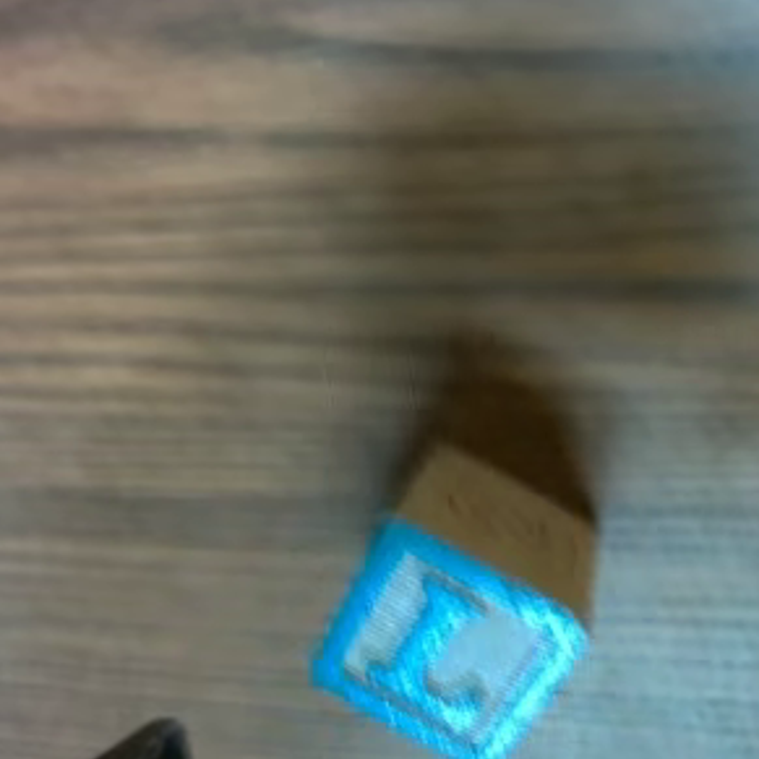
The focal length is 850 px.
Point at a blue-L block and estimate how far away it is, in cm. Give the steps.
Position in the image: (452, 648)
Opposite edges: (347, 595), (544, 703)
Size in the image = √((544 − 347)² + (703 − 595)²) = 225 px
True size ≈ 2.9 cm
Distance from the camera = focal length × true size ÷ size in the image = 850 × 2.9 ÷ 225 = 11.0 cm
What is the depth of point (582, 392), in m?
0.13
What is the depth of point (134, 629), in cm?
15.8
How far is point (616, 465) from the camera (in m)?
0.13
